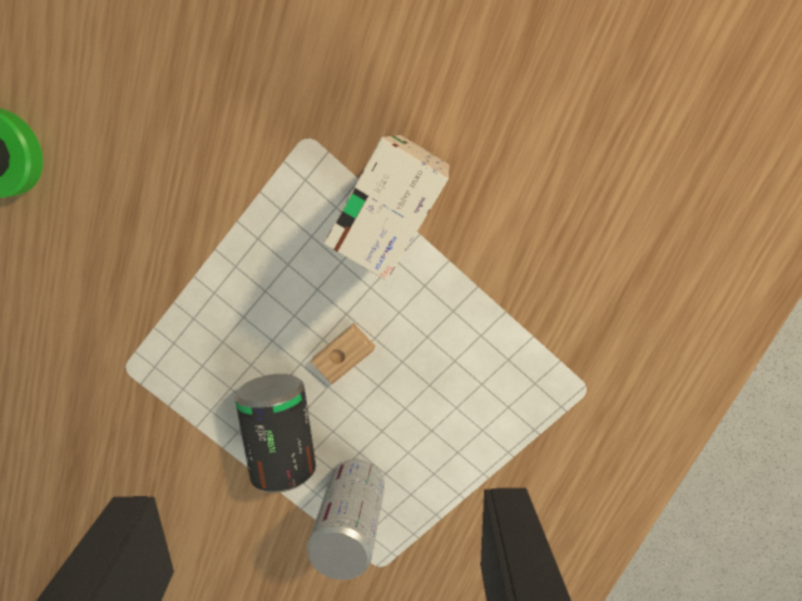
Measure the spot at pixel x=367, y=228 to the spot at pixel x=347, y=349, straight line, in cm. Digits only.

22.1

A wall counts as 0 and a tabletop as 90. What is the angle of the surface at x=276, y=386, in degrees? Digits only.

0

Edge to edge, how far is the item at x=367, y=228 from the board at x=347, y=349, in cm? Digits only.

10.8

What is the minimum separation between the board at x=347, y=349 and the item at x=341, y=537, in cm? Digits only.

10.3

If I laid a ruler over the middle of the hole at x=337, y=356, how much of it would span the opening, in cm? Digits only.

1.8

